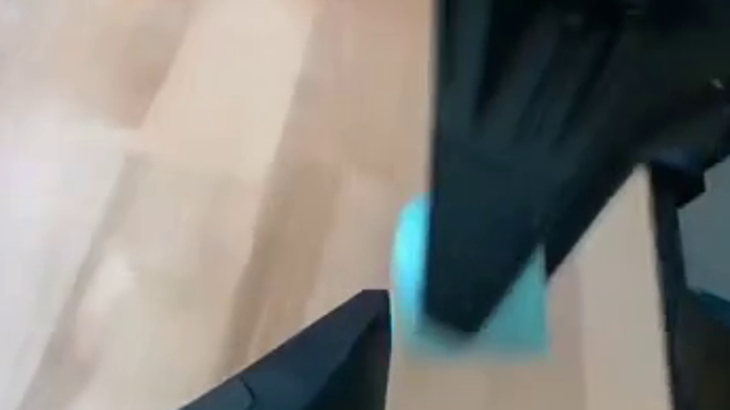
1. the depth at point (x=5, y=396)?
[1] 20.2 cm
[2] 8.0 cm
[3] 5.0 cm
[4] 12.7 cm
[1] 20.2 cm
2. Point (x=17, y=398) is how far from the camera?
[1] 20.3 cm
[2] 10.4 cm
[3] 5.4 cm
[1] 20.3 cm
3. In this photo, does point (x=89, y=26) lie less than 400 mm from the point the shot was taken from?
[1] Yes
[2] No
[1] Yes
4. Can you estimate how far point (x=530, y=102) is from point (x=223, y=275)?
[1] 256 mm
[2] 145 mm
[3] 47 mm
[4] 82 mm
[2] 145 mm
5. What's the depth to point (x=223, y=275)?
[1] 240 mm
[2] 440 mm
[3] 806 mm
[1] 240 mm
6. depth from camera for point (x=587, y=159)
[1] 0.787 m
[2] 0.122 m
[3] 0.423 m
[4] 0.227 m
[2] 0.122 m
